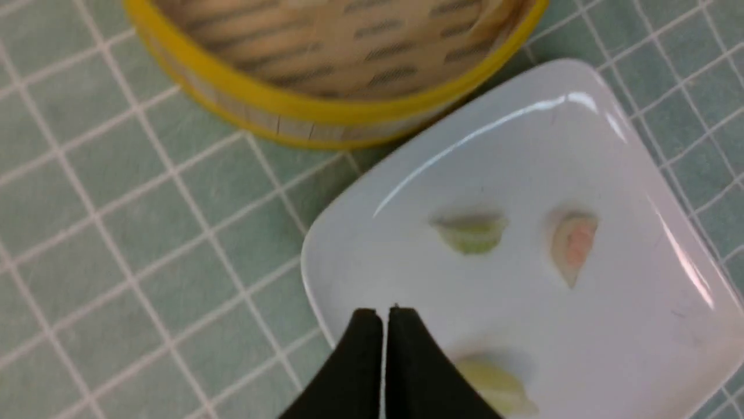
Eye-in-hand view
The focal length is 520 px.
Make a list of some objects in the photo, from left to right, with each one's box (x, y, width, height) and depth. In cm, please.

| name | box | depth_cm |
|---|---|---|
| bamboo steamer basket | [125, 0, 423, 149] | 30.0 |
| white square plate | [302, 61, 442, 358] | 35.4 |
| dumpling | [551, 214, 47, 74] | 34.7 |

